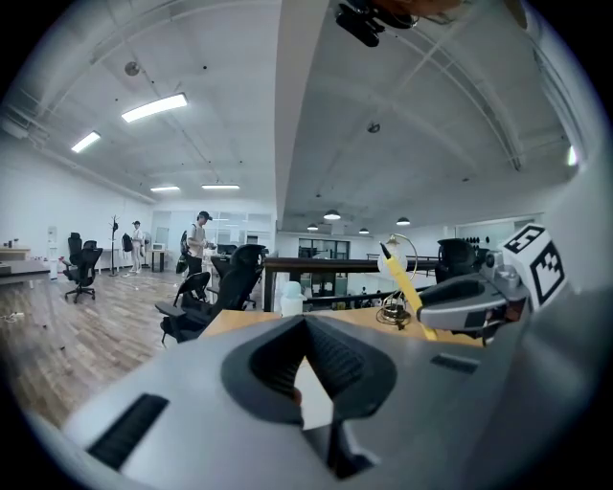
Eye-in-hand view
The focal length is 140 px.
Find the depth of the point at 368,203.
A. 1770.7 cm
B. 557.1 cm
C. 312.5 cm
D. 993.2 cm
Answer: B.
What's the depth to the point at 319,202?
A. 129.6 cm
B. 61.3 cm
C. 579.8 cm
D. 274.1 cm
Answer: C.
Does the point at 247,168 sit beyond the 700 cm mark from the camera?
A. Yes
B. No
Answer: B.
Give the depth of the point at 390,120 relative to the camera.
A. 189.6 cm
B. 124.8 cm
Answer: A.
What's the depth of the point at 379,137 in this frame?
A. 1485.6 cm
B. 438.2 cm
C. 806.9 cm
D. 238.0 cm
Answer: D.
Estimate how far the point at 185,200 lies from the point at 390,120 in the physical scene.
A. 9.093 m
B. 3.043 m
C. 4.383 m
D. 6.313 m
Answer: D.
